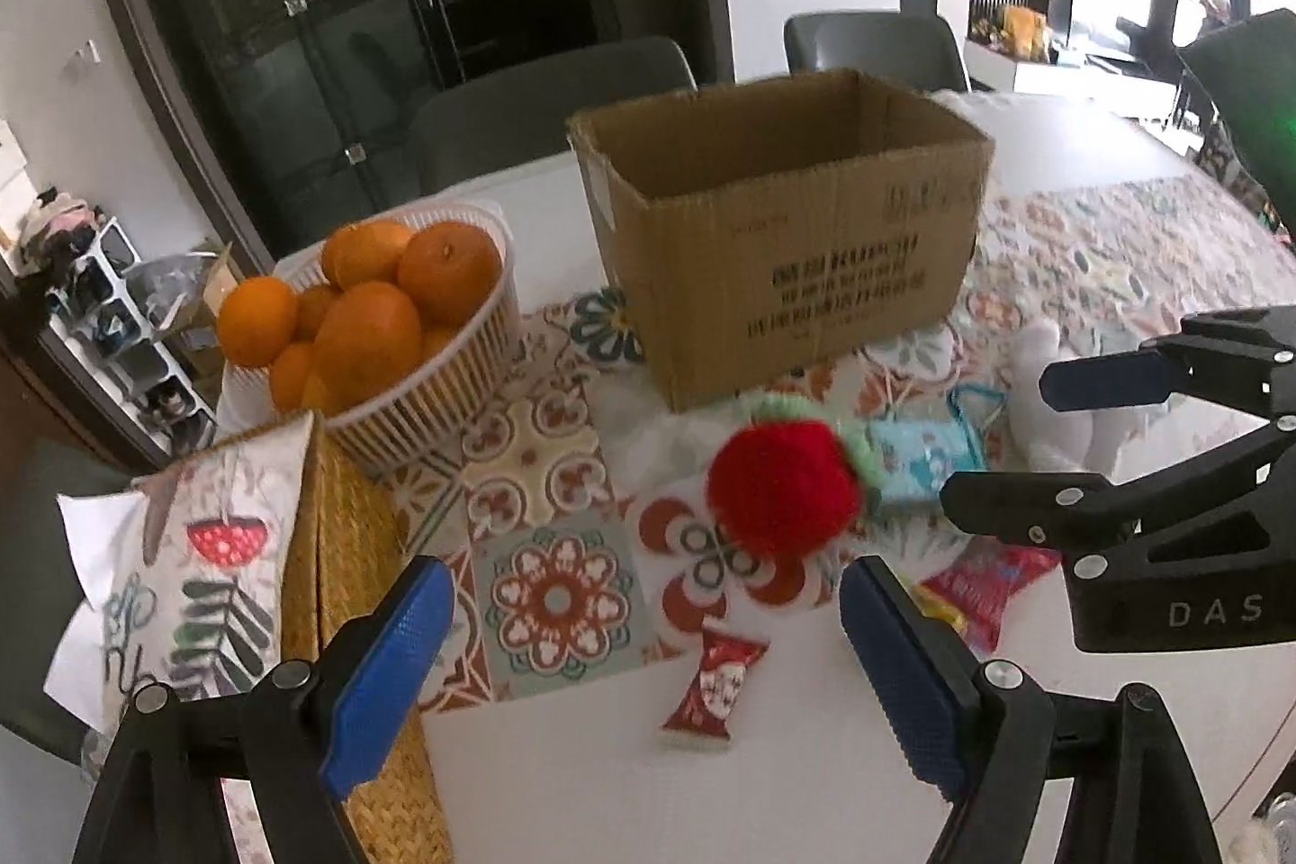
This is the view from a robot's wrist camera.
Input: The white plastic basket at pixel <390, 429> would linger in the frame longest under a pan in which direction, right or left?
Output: left
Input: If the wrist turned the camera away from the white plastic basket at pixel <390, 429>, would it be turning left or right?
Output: right
